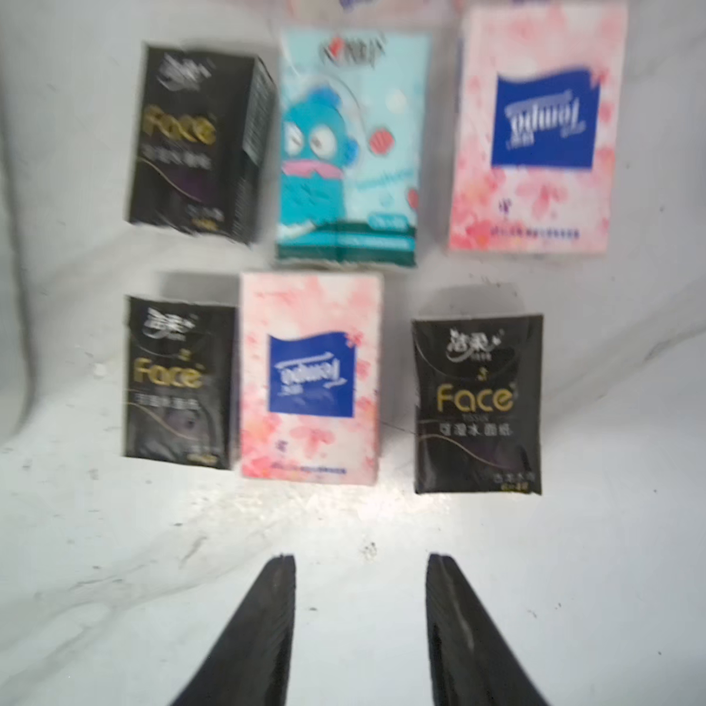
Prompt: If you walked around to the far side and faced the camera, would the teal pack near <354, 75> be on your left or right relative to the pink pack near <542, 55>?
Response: Right

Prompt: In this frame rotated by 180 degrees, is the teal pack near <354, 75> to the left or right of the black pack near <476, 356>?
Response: Right

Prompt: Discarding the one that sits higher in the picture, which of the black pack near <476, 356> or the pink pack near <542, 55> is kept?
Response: The black pack

